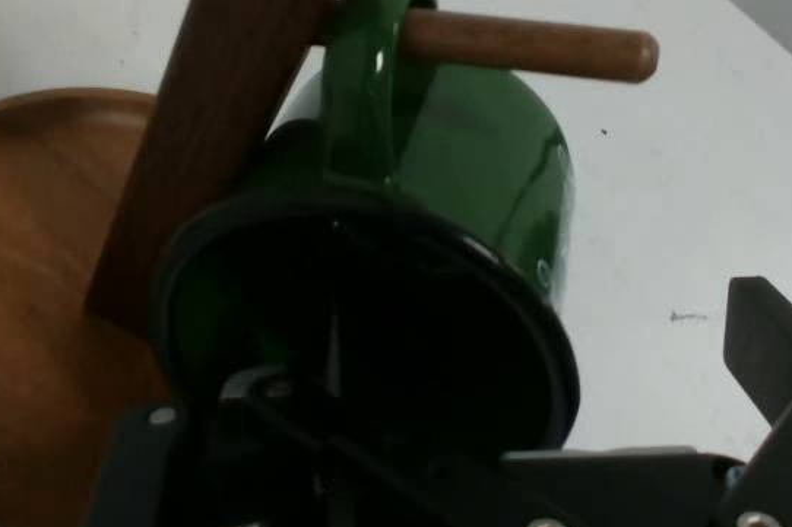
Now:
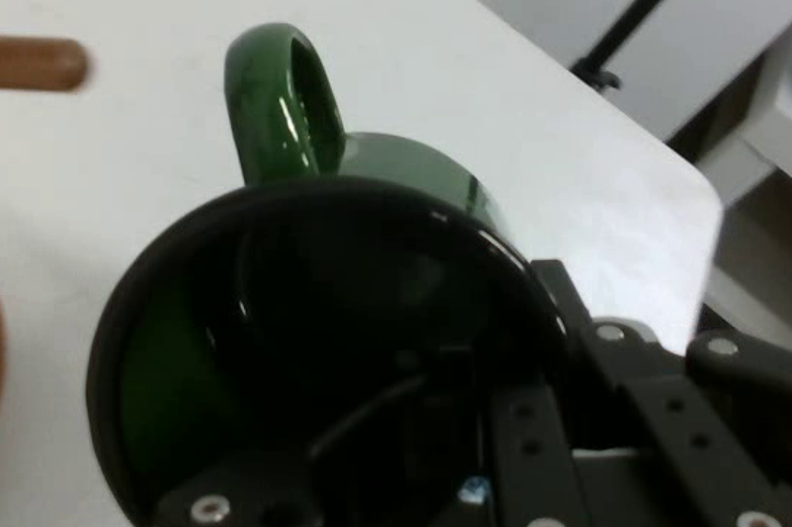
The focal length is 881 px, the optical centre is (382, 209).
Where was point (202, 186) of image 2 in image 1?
hidden
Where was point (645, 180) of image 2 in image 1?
out of view
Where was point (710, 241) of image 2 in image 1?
out of view
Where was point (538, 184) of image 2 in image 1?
out of view
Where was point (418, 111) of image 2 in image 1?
[699, 125]
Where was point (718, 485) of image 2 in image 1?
on the gripper
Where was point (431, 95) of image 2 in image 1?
[711, 110]
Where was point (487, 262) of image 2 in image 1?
moved
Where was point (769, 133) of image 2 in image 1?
out of view
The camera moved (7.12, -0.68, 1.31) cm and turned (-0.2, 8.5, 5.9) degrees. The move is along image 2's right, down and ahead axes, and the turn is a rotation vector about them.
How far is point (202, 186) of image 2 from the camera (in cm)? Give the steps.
Match in image 1: hidden, so can't triangulate
Depth by eye ~ 37.4 cm
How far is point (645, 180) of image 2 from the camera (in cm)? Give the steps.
Match in image 1: out of view, so can't triangulate
Depth by eye ~ 55.3 cm
